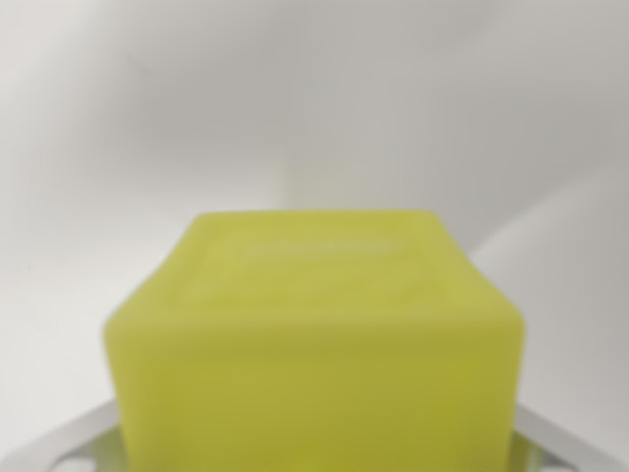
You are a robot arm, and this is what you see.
<question>Give me the depth of point <153, 248>. Roughly is fine.</question>
<answer>16cm</answer>
<question>Give an estimate of the distance between point <153, 248> and point <480, 64>. Roughly is fine.</question>
<answer>11cm</answer>
<question>Along the viewing direction, how far away is point <182, 193>? Roughly is fine.</question>
<answer>15cm</answer>
<question>For the log: distance between point <182, 193> and point <405, 36>? Roughly is fine.</question>
<answer>8cm</answer>
